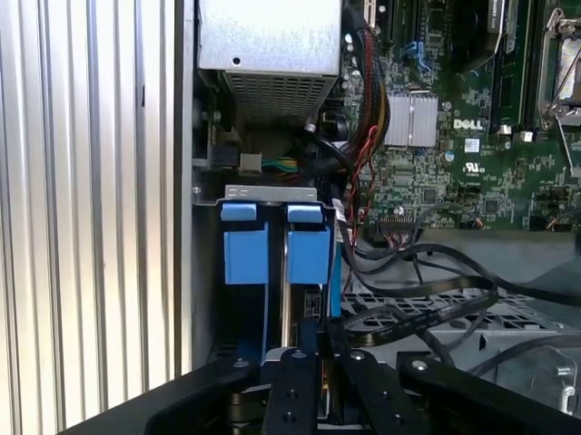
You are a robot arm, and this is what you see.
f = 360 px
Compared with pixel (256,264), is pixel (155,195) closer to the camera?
no
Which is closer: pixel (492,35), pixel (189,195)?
pixel (189,195)
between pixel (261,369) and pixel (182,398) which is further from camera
pixel (261,369)
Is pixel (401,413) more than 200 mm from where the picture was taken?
no
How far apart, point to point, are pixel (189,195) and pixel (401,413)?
about 120 mm
